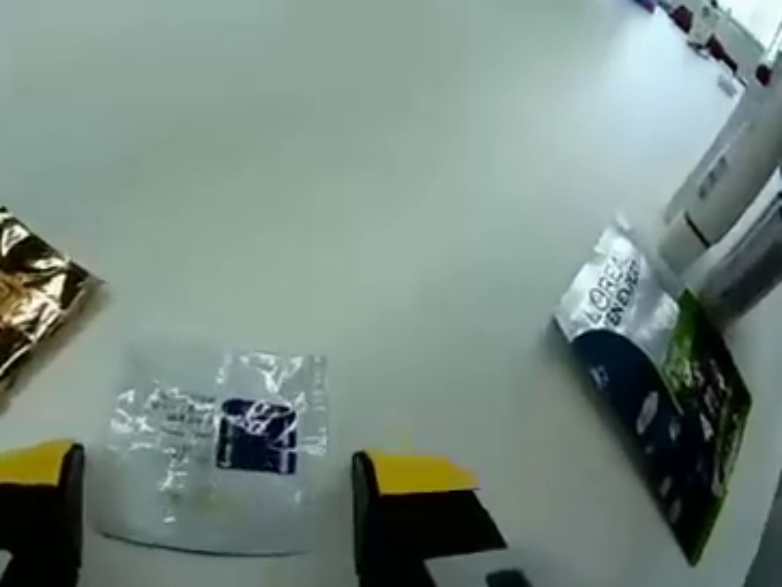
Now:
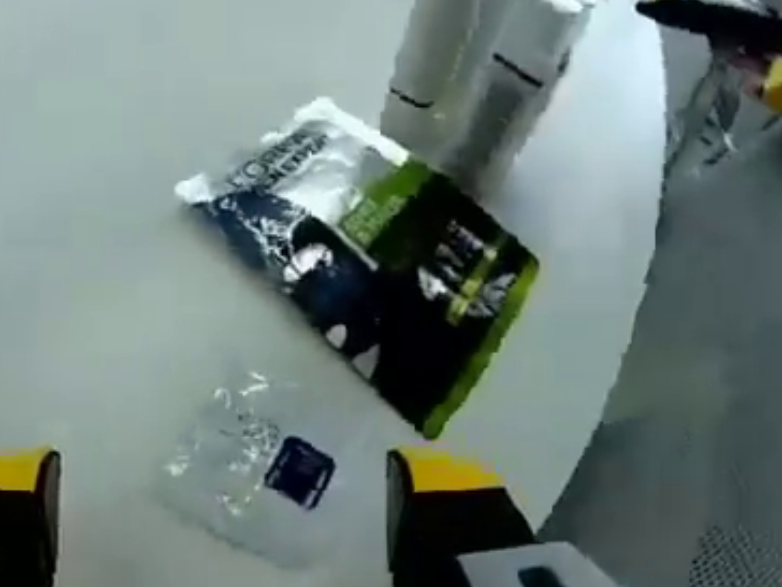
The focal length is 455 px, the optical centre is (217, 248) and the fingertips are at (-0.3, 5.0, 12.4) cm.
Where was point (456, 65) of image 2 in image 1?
[744, 214]
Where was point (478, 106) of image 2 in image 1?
[754, 258]
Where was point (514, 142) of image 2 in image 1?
[766, 294]
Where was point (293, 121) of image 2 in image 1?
[606, 241]
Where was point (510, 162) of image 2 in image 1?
[752, 306]
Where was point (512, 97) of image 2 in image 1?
out of view
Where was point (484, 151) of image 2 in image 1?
[745, 298]
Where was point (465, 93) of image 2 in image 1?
[745, 243]
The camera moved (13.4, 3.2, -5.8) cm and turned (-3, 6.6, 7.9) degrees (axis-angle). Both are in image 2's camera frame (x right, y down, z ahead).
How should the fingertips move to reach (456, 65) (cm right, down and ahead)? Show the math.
Same point in image 1: (744, 214)
Lens distortion: too large to triangulate
Estimated depth: about 19.5 cm
Right of the camera: about 12.2 cm
Down from the camera: about -9.3 cm
From the fingertips = (right, down, depth) - fingertips = (12.2, -9.3, 19.5) - (-0.3, 5.0, 12.4) = (12.5, -14.3, 7.1) cm
Between the fingers? no
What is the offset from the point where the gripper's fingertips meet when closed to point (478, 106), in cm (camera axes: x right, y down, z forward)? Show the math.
Same point in image 1: (754, 258)
Lens distortion: too large to triangulate
Estimated depth: about 19.0 cm
Right of the camera: about 12.8 cm
Down from the camera: about -7.0 cm
From the fingertips = (right, down, depth) - fingertips = (12.8, -7.0, 19.0) - (-0.3, 5.0, 12.4) = (13.1, -12.0, 6.6) cm
Between the fingers? no
